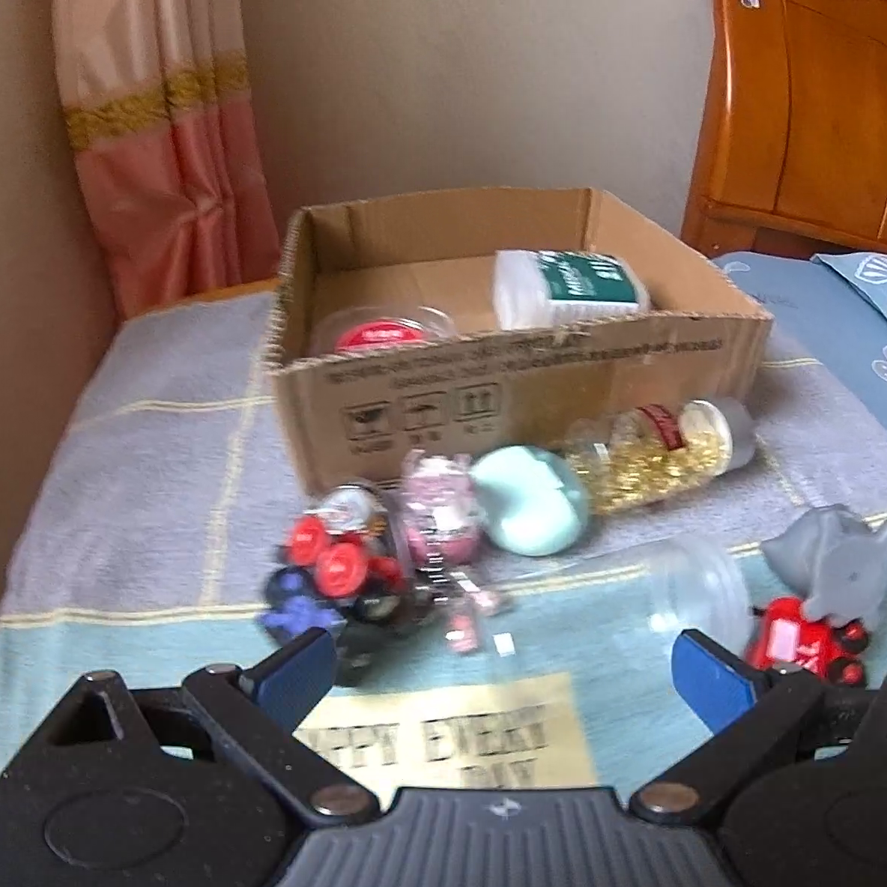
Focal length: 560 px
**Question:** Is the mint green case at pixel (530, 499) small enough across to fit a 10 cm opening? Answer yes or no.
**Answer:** Yes.

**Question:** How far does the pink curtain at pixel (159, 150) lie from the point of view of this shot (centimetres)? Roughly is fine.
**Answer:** 44 cm.

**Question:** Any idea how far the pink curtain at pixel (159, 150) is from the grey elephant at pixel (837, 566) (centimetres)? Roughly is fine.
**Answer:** 71 cm.

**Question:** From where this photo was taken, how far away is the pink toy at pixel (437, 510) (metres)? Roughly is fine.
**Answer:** 0.21 m.

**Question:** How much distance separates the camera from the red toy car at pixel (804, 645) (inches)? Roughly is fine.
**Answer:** 7 in.

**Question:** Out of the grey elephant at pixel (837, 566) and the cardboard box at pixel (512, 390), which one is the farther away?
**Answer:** The cardboard box.

